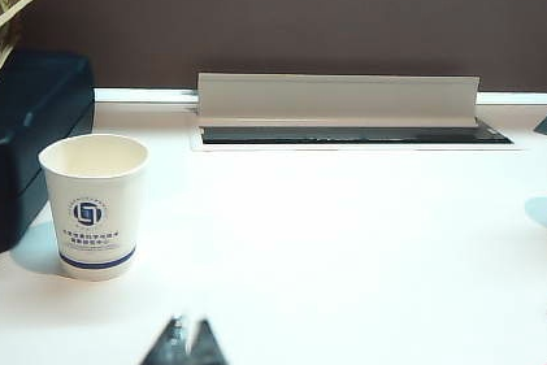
- the centred logo L/R of the gripper: left
- fingertip plane to the centred logo: 0.242 metres
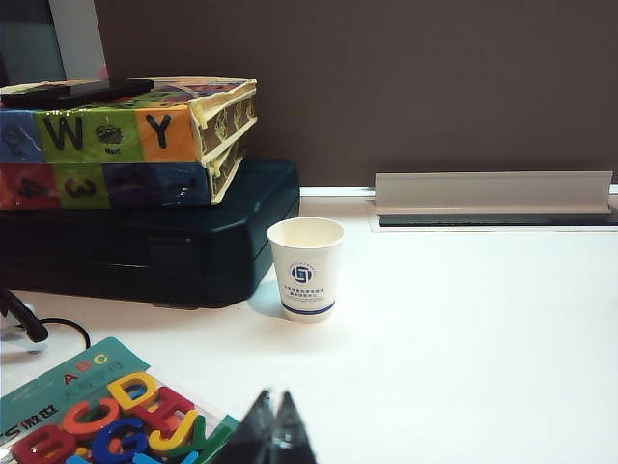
- the dark case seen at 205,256 L/R of the gripper: left
- fingertip plane to the centred logo seen at 301,271: 0.262 metres
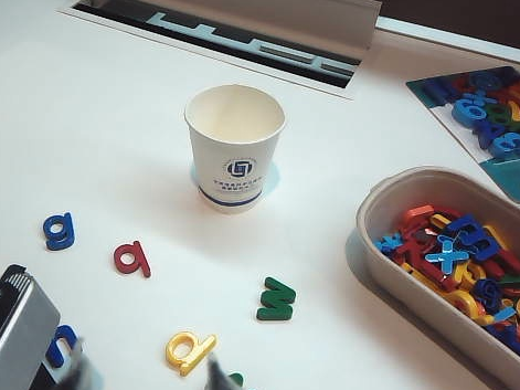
- the paper cup seen at 234,119 L/R of the gripper: right
- fingertip plane to the centred logo: 0.255 metres
